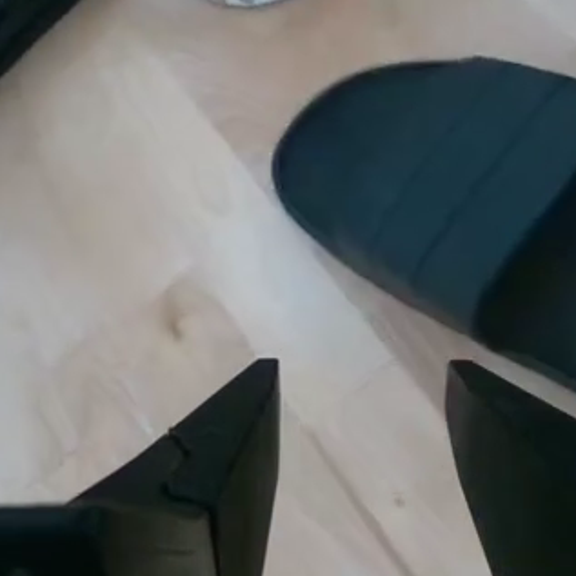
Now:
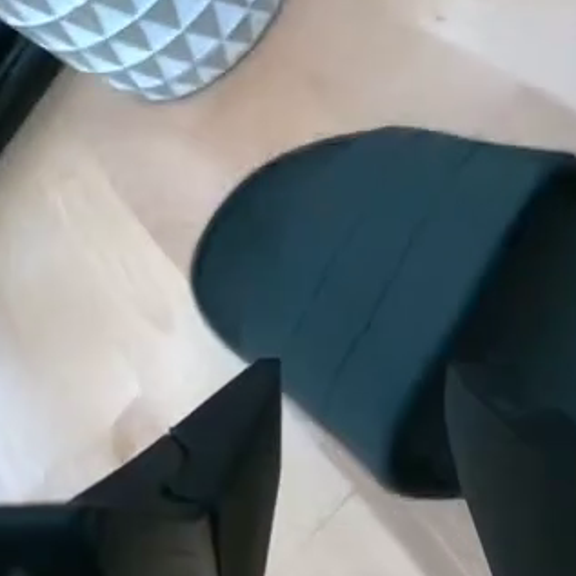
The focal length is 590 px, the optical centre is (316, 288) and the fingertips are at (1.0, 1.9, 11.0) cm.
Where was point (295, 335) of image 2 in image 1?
[381, 224]
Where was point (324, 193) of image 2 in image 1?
[421, 103]
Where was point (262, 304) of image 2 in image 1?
[348, 195]
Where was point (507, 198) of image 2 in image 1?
out of view
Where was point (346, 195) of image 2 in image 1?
[443, 106]
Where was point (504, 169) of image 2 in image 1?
out of view
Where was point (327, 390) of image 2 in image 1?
[413, 272]
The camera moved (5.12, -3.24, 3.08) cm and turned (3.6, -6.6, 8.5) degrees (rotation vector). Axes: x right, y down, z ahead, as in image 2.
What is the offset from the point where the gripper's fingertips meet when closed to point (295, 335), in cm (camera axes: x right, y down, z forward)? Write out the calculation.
Match in image 1: (381, 224)
Lens distortion: small
Without the rotation = (381, 224) rotated by (-3.6, 6.6, -8.5) degrees = (443, 246)
Disparity in x = 443 - 295 = 148 px
Pixels from centre = 443 - 316 = 127 px
Depth = (focal length * move right - pixels from centre * move ahead) / disparity = (590 * 5.12 - 127 * 3.08) / 148 = (3020.8 - 391.16) / 148 = 2629.64 / 148 = 17.8 cm
Right of the camera = (x - centre x) * depth / focal length = (295 - 316) * 17.8 / 590 = -0.6 cm
Down from the camera = (y - centre y) * depth / focal length = (335 - 288) * 17.8 / 590 = 1.4 cm
From the fingertips = (right, down, depth) - fingertips = (-0.6, 1.4, 17.8) - (1.0, 1.9, 11.0) = (-1.6, -0.5, 6.8) cm
Between the fingers? no
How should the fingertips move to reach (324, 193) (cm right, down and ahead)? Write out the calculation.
Match in image 1: (421, 103)
Lens distortion: small
Without the rotation = (421, 103) rotated by (-3.6, 6.6, -8.5) degrees = (464, 120)
Disparity in x = 464 - 324 = 140 px
Pixels from centre = 464 - 316 = 148 px
Depth = (focal length * move right - pixels from centre * move ahead) / disparity = (590 * 5.12 - 148 * 3.08) / 140 = (3020.8 - 455.84) / 140 = 2564.96 / 140 = 18.3 cm
Right of the camera = (x - centre x) * depth / focal length = (324 - 316) * 18.3 / 590 = 0.2 cm
Down from the camera = (y - centre y) * depth / focal length = (193 - 288) * 18.3 / 590 = -2.9 cm
From the fingertips = (right, down, depth) - fingertips = (0.2, -2.9, 18.3) - (1.0, 1.9, 11.0) = (-0.8, -4.8, 7.3) cm
Between the fingers? no
